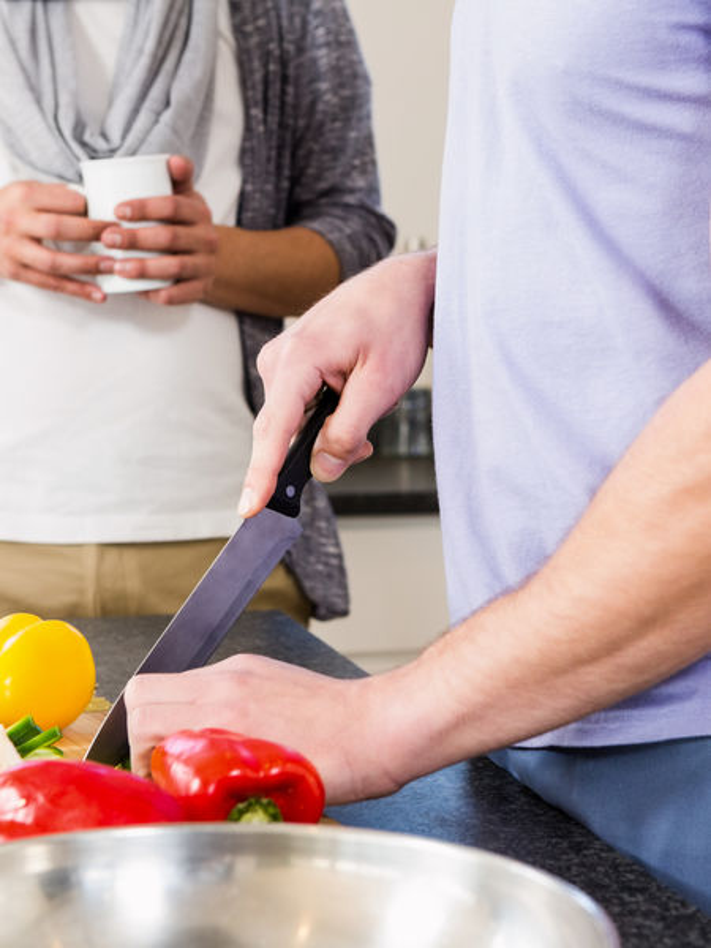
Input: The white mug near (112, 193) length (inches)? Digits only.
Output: 4.1
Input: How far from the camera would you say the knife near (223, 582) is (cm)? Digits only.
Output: 120.9
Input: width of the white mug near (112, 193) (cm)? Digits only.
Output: 6.6
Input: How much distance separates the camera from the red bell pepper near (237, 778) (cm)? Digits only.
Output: 101.0
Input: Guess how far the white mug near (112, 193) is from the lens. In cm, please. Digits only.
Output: 162.4
